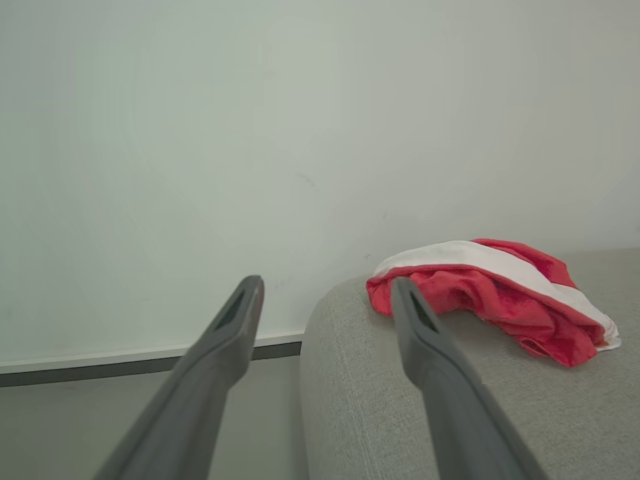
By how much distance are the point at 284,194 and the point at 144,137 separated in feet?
0.840

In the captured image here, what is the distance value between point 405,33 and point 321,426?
24.25 inches

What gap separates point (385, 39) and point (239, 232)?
1.430 feet

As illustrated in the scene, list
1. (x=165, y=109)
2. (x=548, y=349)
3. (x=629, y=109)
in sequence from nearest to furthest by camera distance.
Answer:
(x=548, y=349), (x=165, y=109), (x=629, y=109)

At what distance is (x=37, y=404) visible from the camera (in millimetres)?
657

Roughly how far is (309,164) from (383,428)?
0.485 meters

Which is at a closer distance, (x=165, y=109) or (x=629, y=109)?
(x=165, y=109)

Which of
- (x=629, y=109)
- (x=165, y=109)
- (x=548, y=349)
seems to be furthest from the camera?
(x=629, y=109)

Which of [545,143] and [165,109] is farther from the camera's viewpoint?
[545,143]

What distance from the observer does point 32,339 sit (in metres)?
0.676

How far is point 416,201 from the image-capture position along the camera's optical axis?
2.244 feet

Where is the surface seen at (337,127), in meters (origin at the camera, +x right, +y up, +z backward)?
(0.032, 0.206, -0.610)

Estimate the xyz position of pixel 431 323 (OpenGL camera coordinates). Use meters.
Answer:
(0.030, -0.023, -0.085)

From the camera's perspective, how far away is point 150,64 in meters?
0.537

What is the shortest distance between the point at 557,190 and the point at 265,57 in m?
0.675

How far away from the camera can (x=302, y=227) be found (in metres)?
0.673

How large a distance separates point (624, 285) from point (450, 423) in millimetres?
453

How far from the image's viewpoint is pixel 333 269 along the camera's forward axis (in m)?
0.720

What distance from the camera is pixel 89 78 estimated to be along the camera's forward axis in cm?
53.2

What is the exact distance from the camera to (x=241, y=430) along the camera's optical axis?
607mm

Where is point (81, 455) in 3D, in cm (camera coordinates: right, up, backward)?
(-43.9, -39.4, -55.4)

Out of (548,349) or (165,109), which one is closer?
(548,349)

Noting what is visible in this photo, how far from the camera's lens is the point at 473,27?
0.575 metres
